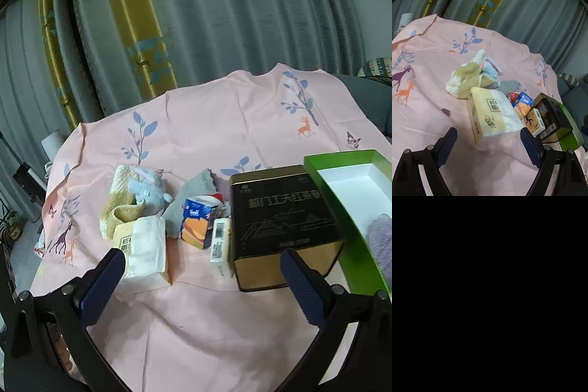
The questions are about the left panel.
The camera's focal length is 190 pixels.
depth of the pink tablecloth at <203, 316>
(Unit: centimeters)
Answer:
Estimated at 20.5 cm.
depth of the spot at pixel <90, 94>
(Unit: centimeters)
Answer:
Estimated at 92.0 cm.
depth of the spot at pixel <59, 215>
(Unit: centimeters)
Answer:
Estimated at 60.9 cm.
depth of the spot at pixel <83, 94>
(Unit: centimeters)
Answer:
Estimated at 86.8 cm.
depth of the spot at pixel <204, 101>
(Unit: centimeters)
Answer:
Estimated at 56.6 cm.
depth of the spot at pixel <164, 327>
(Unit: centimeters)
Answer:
Estimated at 19.6 cm.
